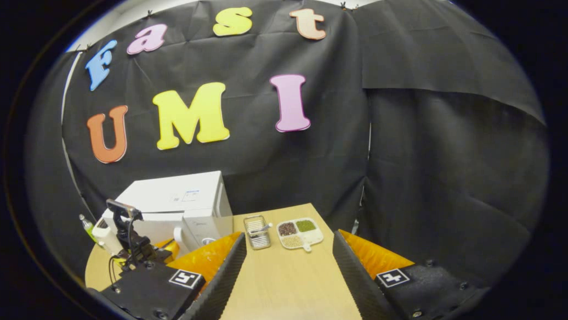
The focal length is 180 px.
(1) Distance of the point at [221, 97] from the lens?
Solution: 73.5 centimetres
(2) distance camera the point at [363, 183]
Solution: 101.9 centimetres
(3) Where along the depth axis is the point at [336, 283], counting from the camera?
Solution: 37.7 centimetres
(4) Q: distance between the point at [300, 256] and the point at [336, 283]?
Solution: 16.8 centimetres
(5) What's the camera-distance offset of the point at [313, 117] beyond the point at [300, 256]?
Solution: 34.1 centimetres
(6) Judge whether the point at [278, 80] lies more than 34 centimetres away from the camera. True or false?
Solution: True
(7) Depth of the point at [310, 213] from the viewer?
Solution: 75.1 centimetres
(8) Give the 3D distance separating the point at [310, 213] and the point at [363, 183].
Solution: 47.9 centimetres
